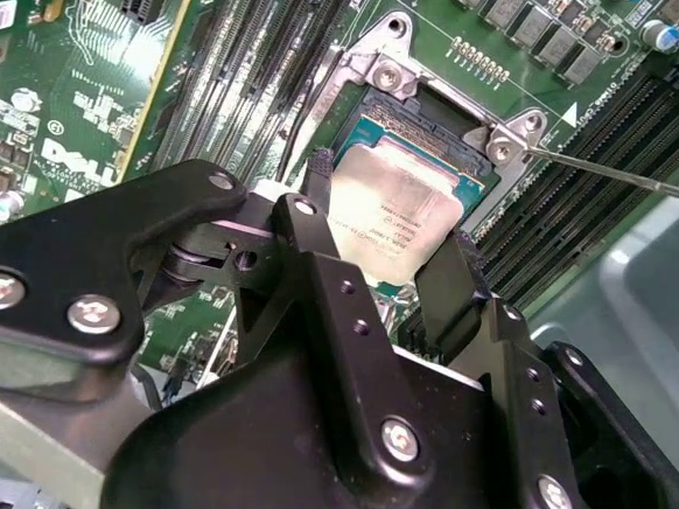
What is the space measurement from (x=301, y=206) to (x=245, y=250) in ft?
0.058

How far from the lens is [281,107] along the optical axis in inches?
5.99

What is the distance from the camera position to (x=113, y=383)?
0.063m

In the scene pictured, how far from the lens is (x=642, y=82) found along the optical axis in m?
0.140

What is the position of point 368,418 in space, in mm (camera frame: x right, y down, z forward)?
(4, 22, 62)

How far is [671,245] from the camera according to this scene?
16.4cm

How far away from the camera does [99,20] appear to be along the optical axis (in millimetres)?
140

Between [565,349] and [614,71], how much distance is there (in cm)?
9.3

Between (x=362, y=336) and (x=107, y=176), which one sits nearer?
(x=362, y=336)

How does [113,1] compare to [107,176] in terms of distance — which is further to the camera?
[107,176]

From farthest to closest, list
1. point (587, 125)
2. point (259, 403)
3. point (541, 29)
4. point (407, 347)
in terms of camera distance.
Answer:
1. point (407, 347)
2. point (587, 125)
3. point (541, 29)
4. point (259, 403)

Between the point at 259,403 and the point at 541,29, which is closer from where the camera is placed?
the point at 259,403

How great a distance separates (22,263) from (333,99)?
0.109 m

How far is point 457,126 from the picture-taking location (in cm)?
15.5

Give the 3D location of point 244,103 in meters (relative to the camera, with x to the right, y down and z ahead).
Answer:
(-0.031, -0.049, 0.151)

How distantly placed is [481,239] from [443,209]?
4.5 cm

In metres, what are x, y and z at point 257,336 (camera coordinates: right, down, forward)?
(-0.017, 0.017, 0.098)

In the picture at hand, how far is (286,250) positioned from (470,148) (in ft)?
0.288

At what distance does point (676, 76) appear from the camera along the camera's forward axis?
0.430ft

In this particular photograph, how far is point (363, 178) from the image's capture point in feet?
0.456

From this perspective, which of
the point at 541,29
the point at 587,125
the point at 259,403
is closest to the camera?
the point at 259,403

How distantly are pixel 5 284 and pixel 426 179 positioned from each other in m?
0.109

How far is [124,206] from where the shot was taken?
83 mm
